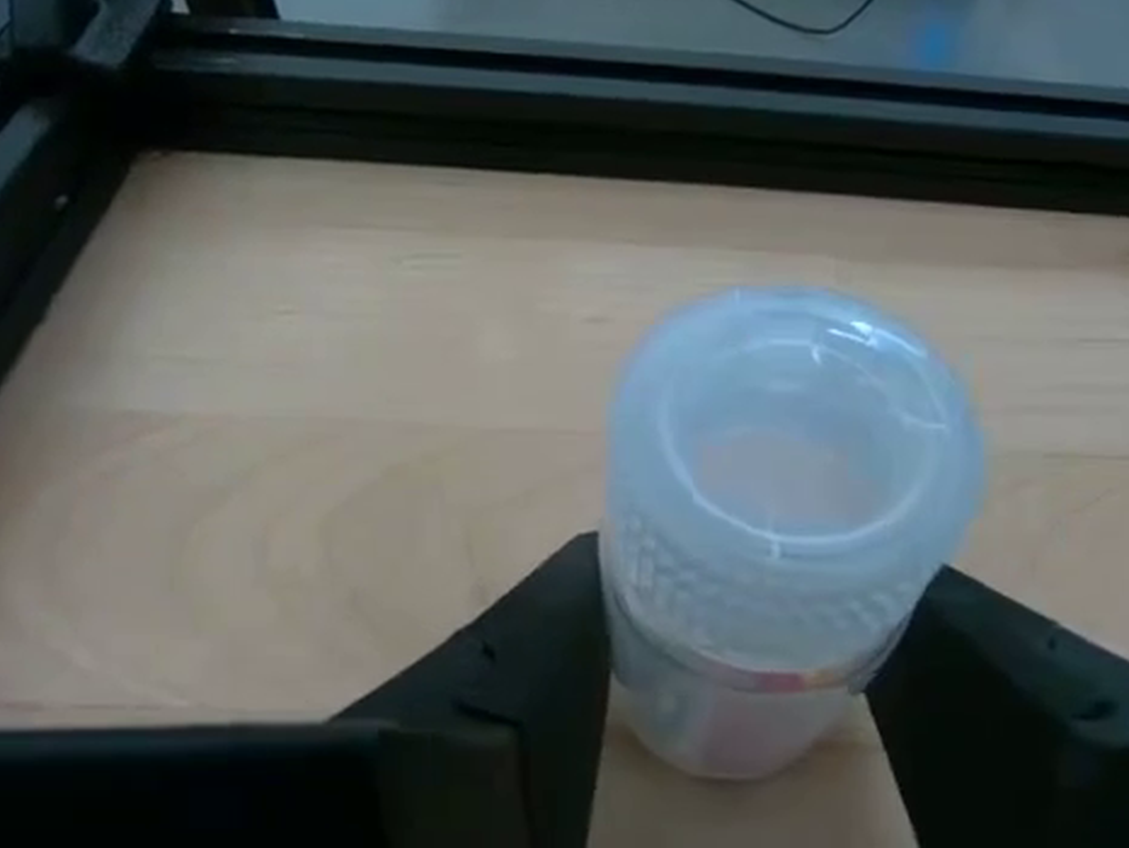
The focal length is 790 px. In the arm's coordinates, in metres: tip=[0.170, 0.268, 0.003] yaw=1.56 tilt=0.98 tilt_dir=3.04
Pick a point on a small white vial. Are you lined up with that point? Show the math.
Small white vial: pixel (788, 522)
Going straight down, the gripper lands at: (733, 556)
Error right in the image ≈ -0.002 m
Error up in the image ≈ -0.014 m (measured in the arm's xy plane; from this camera angle, the point appears above the landing spot)
Image right, in the arm's axes = (cos(yaw), sin(yaw)) = (cos(1.56), sin(1.56)) = (0.011, 1.000)
Image up, in the arm's axes = (-sin(yaw), cos(yaw)) = (-1.000, 0.011)
Move = error right × image right + error up × image up = -0.002 × (0.011, 1.000) + (-0.014) × (-1.000, 0.011) = (0.014, -0.002) m
Target = tip + move = (0.170, 0.268) + (0.014, -0.002) = (0.184, 0.266) m
Distance to move = √(0.014² + (-0.002)²) = 0.014 m
Lined up (within 0.02 m)? 0.014 < 0.02, so yes
